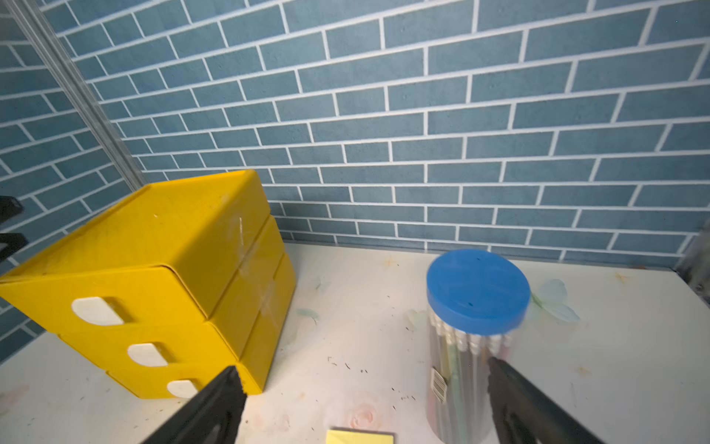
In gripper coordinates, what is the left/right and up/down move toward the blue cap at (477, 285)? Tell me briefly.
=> The gripper should go 3 in right and 1 in down.
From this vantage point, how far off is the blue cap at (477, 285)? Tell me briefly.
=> I'd estimate 7 in.
